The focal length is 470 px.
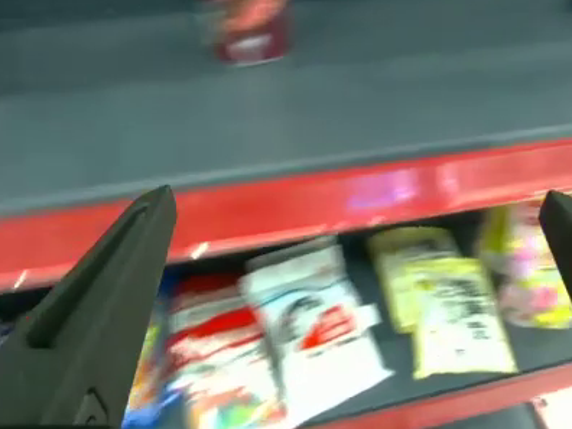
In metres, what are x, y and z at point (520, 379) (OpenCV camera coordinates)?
(0.313, 0.220, 0.603)

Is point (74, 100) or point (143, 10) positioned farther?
point (143, 10)

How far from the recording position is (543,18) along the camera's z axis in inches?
18.00

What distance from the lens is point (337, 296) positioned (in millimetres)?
654

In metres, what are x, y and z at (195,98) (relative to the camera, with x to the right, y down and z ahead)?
(-0.067, -0.086, 0.365)

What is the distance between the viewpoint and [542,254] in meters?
0.59

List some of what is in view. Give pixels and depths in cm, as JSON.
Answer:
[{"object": "maroon can", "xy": [243, 12], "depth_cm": 37.8}, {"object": "dark shelf", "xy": [296, 117], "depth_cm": 33.6}]

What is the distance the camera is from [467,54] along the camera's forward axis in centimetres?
40.1

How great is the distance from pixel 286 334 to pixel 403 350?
0.534 ft

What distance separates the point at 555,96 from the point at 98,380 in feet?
1.20

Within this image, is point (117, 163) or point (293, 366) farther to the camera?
point (293, 366)

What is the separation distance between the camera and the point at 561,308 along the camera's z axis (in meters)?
0.62

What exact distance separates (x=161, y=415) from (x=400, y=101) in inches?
18.58

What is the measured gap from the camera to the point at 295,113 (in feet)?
1.12

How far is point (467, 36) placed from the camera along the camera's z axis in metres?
0.43

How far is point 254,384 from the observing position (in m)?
0.59

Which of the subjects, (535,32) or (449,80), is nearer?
(449,80)

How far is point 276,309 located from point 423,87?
38.2cm
